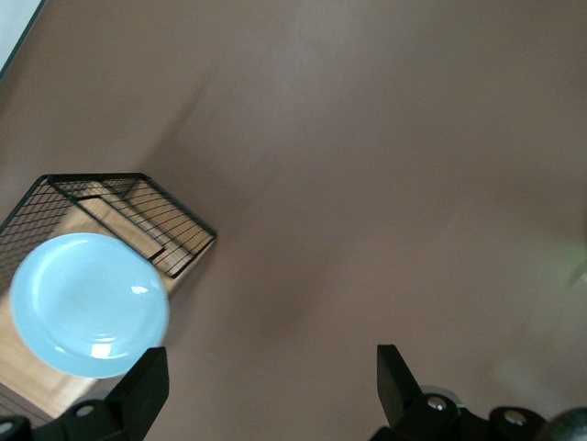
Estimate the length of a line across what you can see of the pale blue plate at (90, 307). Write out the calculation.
Real span ≈ 17.6 cm
Edges: (32, 350), (143, 258)
Span in the image = sqrt((143 - 32)^2 + (350 - 258)^2) = 144 px
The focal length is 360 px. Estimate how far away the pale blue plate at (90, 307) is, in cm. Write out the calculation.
Depth = focal length * real span / span in the image = 360 * 17.6 / 144 = 44.0 cm
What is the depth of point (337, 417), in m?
0.665
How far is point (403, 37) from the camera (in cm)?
55.8
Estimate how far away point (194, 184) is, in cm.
58.3
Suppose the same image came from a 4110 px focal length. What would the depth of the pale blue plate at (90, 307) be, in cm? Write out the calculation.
Depth = focal length * real span / span in the image = 4110 * 17.6 / 144 = 502.3 cm
